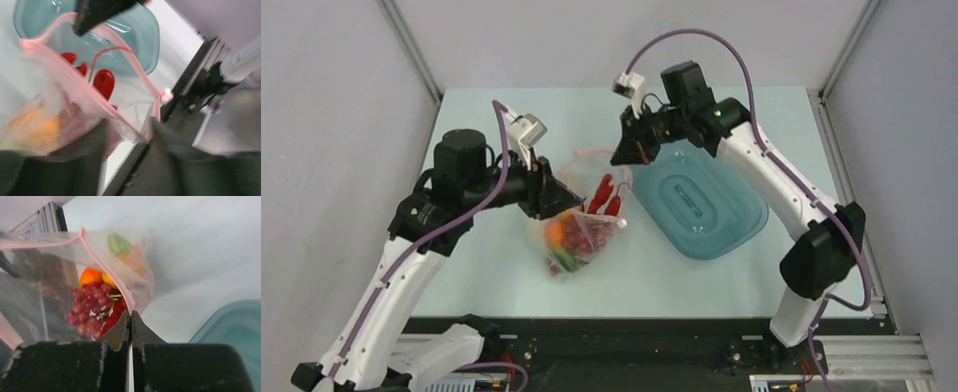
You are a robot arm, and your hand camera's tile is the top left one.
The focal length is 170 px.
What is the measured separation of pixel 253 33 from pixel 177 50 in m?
0.33

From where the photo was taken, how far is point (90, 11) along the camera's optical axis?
193mm

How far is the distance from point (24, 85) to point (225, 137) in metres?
0.65

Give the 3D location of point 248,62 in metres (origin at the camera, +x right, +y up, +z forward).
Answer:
(0.280, 0.085, 0.409)

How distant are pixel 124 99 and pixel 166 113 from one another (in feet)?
0.48

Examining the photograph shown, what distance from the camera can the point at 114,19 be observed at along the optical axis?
0.56 meters

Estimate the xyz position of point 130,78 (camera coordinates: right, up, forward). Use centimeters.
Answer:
(0.0, 6.1, 53.6)

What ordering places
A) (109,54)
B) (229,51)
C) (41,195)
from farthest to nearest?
1. (229,51)
2. (109,54)
3. (41,195)

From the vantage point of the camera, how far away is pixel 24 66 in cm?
42.4

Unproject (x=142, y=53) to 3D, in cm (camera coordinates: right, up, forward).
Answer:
(3.9, 13.9, 54.2)

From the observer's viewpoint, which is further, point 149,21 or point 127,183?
point 149,21

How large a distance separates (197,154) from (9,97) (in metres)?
0.44

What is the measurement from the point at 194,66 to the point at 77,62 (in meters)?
0.44

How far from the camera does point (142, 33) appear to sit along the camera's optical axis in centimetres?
56.2

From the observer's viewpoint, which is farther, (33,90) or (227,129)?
(227,129)

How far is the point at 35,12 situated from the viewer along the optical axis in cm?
44.6

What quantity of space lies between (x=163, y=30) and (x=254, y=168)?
0.69 metres

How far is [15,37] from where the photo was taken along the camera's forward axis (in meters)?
0.43

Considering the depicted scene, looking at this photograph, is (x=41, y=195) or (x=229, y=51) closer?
(x=41, y=195)

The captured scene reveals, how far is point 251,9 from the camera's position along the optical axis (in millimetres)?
642

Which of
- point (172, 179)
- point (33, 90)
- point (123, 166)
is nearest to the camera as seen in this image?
point (172, 179)

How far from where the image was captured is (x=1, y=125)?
36.9 centimetres

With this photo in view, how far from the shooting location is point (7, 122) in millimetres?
375
